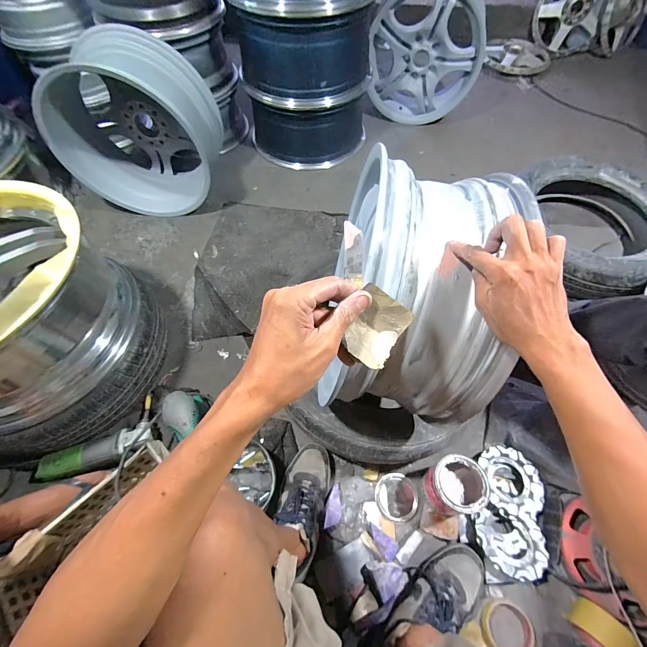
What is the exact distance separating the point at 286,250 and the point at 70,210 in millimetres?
566

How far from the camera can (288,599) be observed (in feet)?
1.317

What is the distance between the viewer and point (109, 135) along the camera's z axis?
110.4 centimetres

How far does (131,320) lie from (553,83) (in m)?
2.046

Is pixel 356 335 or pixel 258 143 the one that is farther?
pixel 258 143

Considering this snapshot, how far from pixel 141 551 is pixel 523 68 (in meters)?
2.168

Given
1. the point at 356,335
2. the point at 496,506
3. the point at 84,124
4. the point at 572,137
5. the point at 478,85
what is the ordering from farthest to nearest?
the point at 478,85
the point at 572,137
the point at 84,124
the point at 496,506
the point at 356,335

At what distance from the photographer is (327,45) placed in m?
1.004

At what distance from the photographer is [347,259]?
0.287m

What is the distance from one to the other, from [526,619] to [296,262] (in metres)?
1.002

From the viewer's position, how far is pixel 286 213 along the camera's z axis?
113.6 centimetres

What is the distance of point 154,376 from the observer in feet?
2.643

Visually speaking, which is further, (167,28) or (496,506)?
(167,28)

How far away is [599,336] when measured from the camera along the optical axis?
0.604 meters

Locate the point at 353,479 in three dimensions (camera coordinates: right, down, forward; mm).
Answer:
(71, 365, 717)

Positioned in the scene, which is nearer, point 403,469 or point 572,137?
point 403,469

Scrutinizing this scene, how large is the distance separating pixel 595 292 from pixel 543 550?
671 mm

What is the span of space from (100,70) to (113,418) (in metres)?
0.903

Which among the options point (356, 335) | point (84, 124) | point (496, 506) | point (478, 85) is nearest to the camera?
point (356, 335)

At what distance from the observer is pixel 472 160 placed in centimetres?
125.4

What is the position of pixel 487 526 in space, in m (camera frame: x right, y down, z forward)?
(0.349, 0.433, 0.654)

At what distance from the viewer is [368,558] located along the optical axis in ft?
2.097

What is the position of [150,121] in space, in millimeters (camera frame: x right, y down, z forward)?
(-573, -666, 1012)
